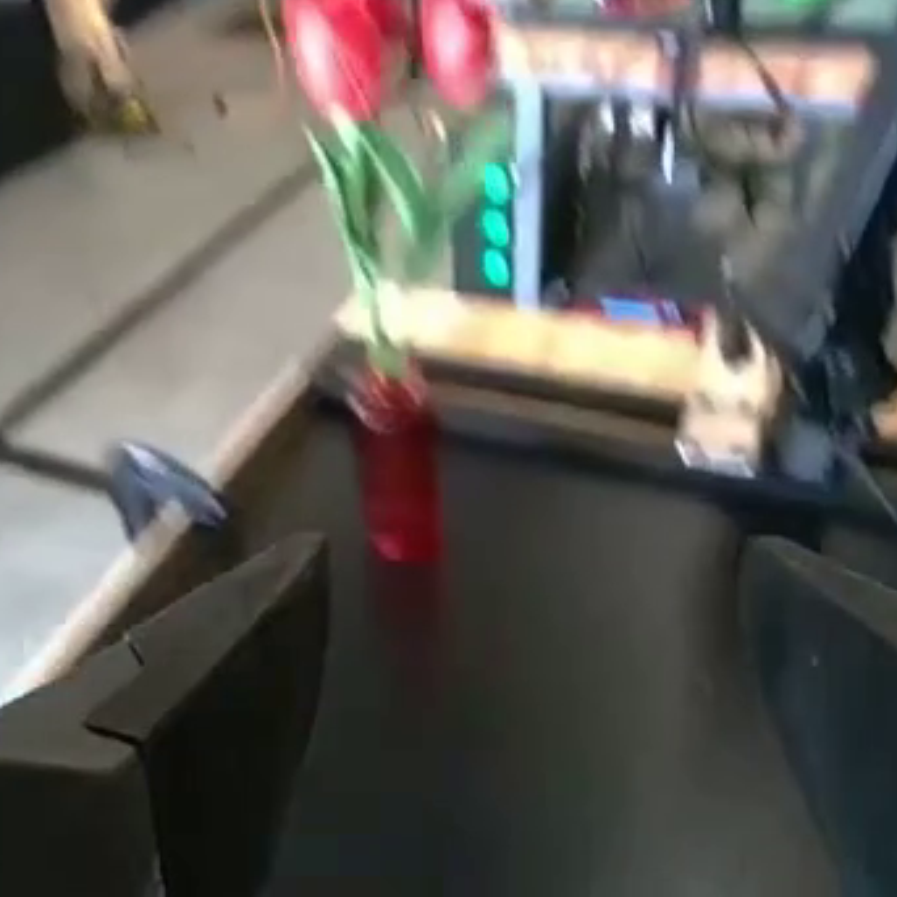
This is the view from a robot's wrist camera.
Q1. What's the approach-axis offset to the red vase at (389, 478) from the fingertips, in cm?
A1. around 37.0 cm

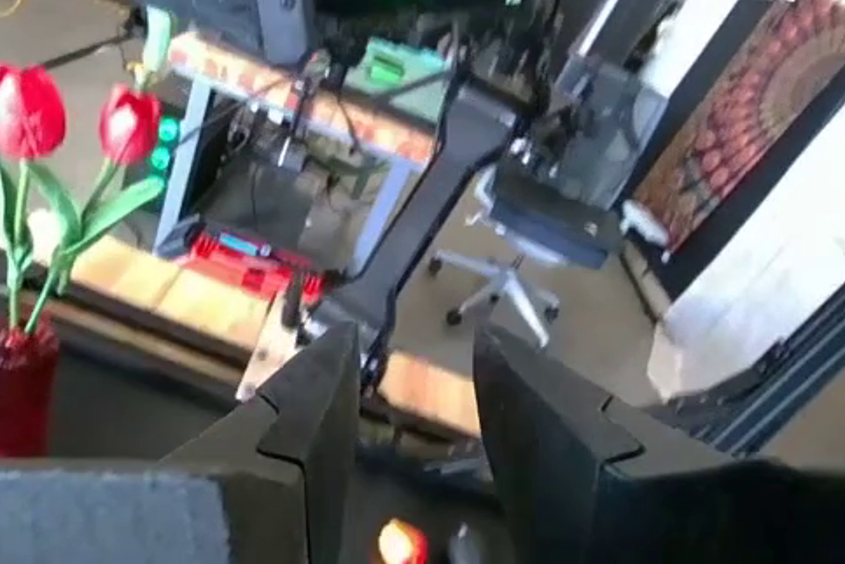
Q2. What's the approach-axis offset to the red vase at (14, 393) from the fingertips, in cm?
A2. around 25.8 cm

